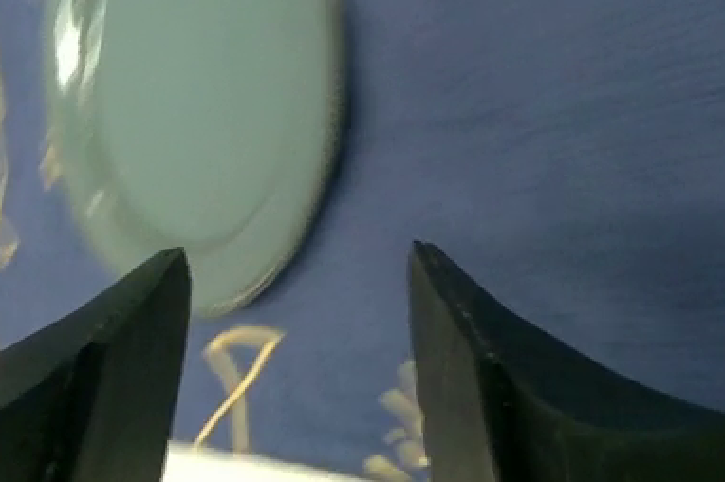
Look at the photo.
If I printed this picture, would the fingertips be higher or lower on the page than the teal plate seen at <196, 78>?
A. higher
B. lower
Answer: B.
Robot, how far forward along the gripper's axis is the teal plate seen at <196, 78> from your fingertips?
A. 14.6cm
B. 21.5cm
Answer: A.
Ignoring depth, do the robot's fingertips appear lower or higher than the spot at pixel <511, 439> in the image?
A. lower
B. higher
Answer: B.
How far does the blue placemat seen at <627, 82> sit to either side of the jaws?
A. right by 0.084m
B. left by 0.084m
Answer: A.
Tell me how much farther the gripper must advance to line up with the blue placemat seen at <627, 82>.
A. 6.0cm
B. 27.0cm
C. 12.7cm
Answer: A.
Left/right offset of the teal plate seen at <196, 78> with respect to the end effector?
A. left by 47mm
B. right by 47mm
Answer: A.
